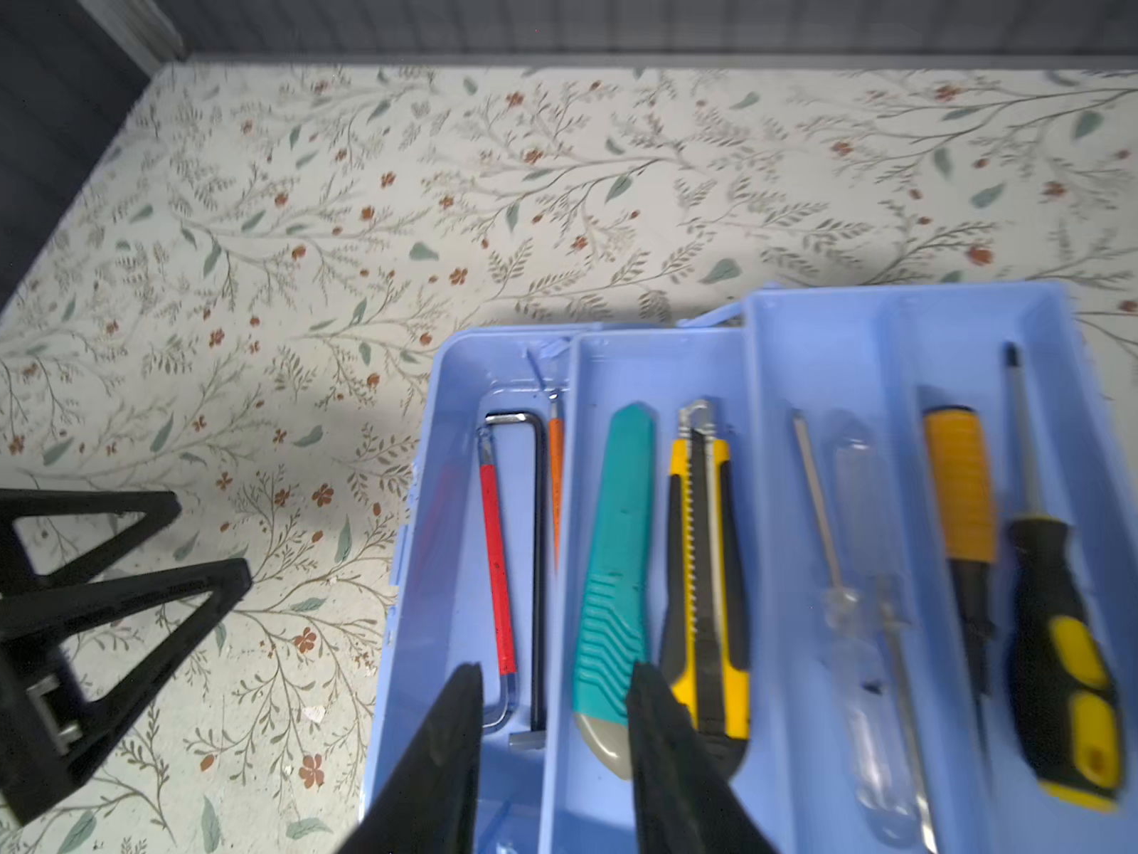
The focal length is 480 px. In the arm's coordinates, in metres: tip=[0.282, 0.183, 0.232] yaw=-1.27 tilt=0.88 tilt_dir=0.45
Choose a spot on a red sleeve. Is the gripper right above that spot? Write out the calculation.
Red sleeve: at (496, 561)
Going straight down, the gripper lands at: (607, 658)
Gap right in the image ~ -0.078 m
Gap up in the image ~ 0.052 m
Image right, in the arm's axes = (cos(yaw), sin(yaw)) = (cos(-1.27), sin(-1.27)) = (0.296, -0.955)
Image up, in the arm's axes = (-sin(yaw), cos(yaw)) = (0.955, 0.296)
Move = gap right * image right + gap up * image up = -0.078 * (0.296, -0.955) + 0.052 * (0.955, 0.296) = (0.027, 0.090) m
Target = tip + move = (0.282, 0.183) + (0.027, 0.090) = (0.309, 0.273) m
Length of the move = sqrt(0.027**2 + 0.090**2) = 0.094 m
Lined up (within 0.02 m)? 0.094 >= 0.02, so no
